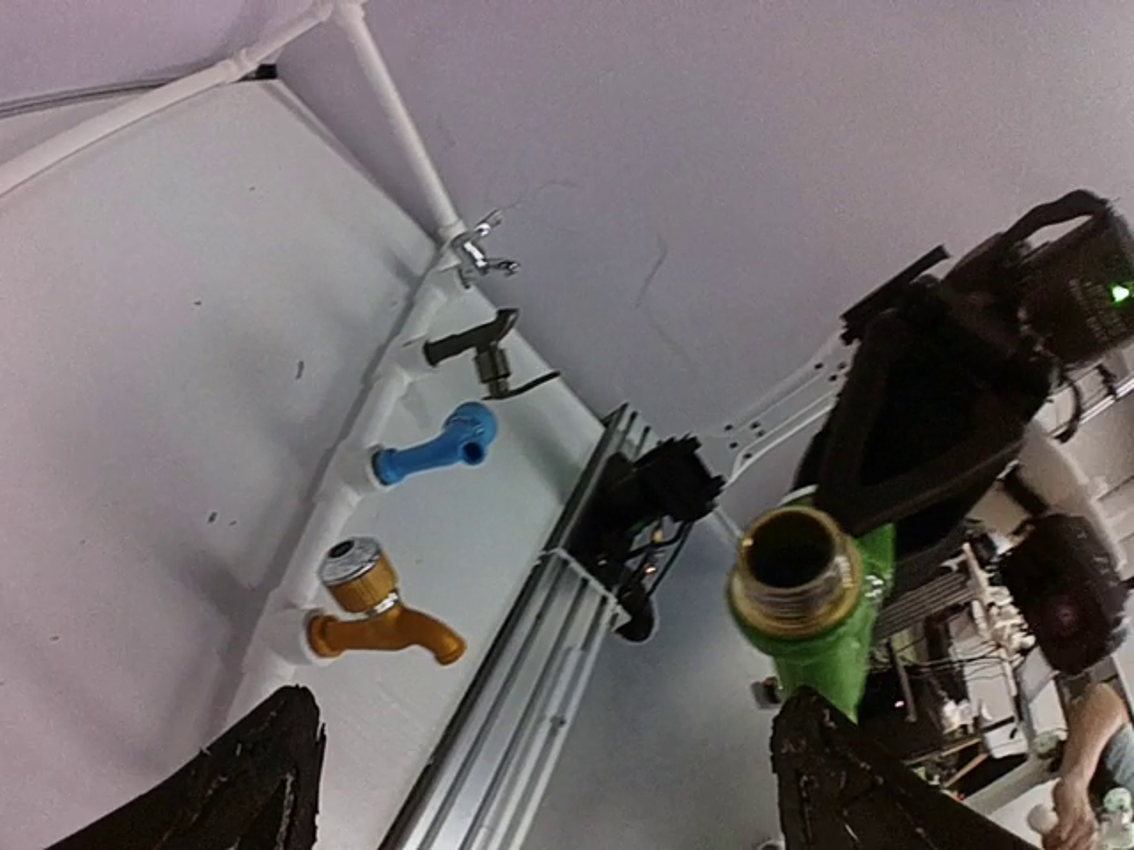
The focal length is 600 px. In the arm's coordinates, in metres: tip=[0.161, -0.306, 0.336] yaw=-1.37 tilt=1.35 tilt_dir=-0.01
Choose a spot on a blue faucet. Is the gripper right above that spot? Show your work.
Blue faucet: pixel (466, 438)
Spot straight below the gripper: (174, 803)
Gap right in the picture ≈ 0.087 m
Gap up in the picture ≈ 0.261 m
Picture right, in the arm's axes = (cos(yaw), sin(yaw)) = (cos(-1.37), sin(-1.37)) = (0.199, -0.980)
Picture up, in the arm's axes = (-sin(yaw), cos(yaw)) = (0.980, 0.199)
Move = gap right · picture right + gap up · picture up = 0.087 · (0.199, -0.980) + 0.261 · (0.980, 0.199) = (0.273, -0.033) m
Goal = tip + move = (0.161, -0.306) + (0.273, -0.033) = (0.434, -0.339) m
Distance to move = √(0.273² + (-0.033)²) = 0.275 m
Lined up (within 0.02 m)? 0.275 ≥ 0.02, so no
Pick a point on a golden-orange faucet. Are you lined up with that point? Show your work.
Golden-orange faucet: pixel (357, 571)
Spot straight below the gripper: (174, 803)
Gap right in the picture ≈ 0.032 m
Gap up in the picture ≈ 0.127 m
Picture right, in the arm's axes = (cos(yaw), sin(yaw)) = (cos(-1.37), sin(-1.37)) = (0.199, -0.980)
Picture up, in the arm's axes = (-sin(yaw), cos(yaw)) = (0.980, 0.199)
Move = gap right · picture right + gap up · picture up = 0.032 · (0.199, -0.980) + 0.127 · (0.980, 0.199) = (0.131, -0.006) m
Goal = tip + move = (0.161, -0.306) + (0.131, -0.006) = (0.292, -0.312) m
Distance to move = √(0.131² + (-0.006)²) = 0.131 m
Lined up (within 0.02 m)? 0.131 ≥ 0.02, so no
